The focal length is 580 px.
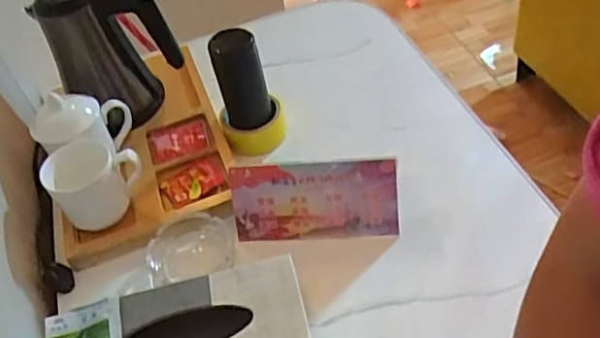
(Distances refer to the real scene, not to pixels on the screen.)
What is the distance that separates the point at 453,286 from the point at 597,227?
0.983 ft

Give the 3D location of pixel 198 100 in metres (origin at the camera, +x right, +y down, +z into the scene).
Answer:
(-0.153, -0.103, 0.878)

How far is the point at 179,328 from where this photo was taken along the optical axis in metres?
0.589

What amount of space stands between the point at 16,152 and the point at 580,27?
1.628 meters

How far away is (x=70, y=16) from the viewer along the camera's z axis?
0.770 m

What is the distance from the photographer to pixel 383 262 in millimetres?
680

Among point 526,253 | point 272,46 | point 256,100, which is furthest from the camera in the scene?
point 272,46

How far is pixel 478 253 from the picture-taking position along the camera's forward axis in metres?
0.682

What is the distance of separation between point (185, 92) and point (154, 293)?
1.186 ft

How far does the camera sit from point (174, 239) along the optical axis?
0.734 m

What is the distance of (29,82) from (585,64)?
1632 mm

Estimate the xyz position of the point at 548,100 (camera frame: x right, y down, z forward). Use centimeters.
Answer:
(87.3, -24.1, 204.4)

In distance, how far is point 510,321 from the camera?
0.606 metres

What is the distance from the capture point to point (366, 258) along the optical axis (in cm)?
68.6

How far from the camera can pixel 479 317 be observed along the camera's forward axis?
61.6cm

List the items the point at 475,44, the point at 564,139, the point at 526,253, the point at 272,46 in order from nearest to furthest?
the point at 526,253 < the point at 272,46 < the point at 564,139 < the point at 475,44

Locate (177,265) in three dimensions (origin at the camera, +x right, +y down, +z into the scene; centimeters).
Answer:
(-15.0, 11.8, 70.8)

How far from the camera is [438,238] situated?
696 millimetres

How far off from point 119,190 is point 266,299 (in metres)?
0.266

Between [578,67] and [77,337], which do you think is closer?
[77,337]

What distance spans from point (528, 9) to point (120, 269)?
148.7 cm

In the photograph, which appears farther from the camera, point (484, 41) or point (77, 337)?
point (484, 41)
